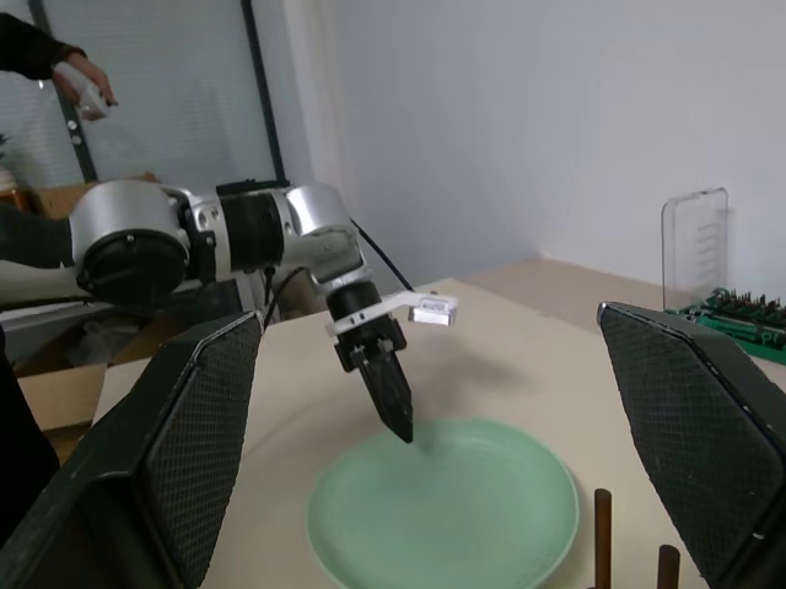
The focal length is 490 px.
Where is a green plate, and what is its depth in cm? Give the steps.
Position in the image: (470, 508)
Edges: (310, 503), (577, 503)
Apparent span = 577 − 310 = 267 px
Actual span ≈ 19.0 cm
Distance = focal length × actual span ÷ apparent span = 490 × 19.0 ÷ 267 = 34.9 cm
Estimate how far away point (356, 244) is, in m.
0.418
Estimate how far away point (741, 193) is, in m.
0.588
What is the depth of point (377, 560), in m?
0.320
